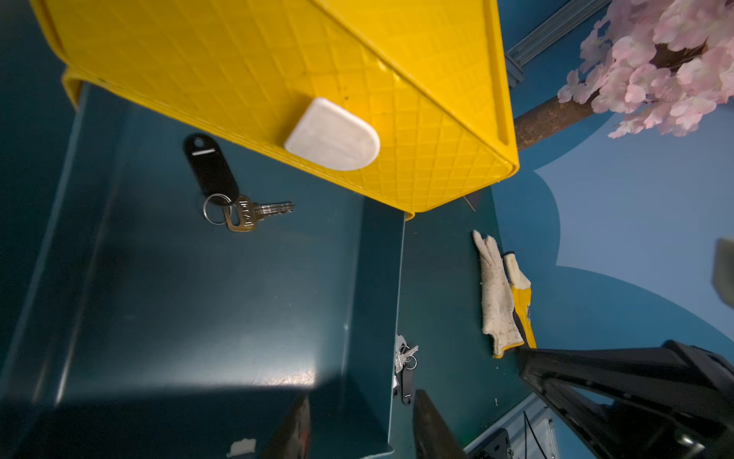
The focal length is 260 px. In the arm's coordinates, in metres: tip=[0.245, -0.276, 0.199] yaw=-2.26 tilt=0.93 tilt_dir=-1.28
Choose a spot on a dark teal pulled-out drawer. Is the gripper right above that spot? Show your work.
Dark teal pulled-out drawer: at (184, 322)
Spot straight below the gripper: (266, 354)
Gap right in the picture ~ -0.053 m
Gap up in the picture ~ 0.021 m
Picture right, in the arm's axes = (cos(yaw), sin(yaw)) = (cos(-2.26), sin(-2.26)) = (-0.636, -0.772)
Picture up, in the arm's axes = (-sin(yaw), cos(yaw)) = (0.772, -0.636)
Move = gap right * picture right + gap up * picture up = -0.053 * (-0.636, -0.772) + 0.021 * (0.772, -0.636) = (0.050, 0.028) m
New position = tip + move = (0.245, -0.276) + (0.050, 0.028) = (0.295, -0.248) m
Length of the move = sqrt(0.050**2 + 0.028**2) = 0.057 m
Lined up (within 0.02 m)? 0.057 >= 0.02, so no
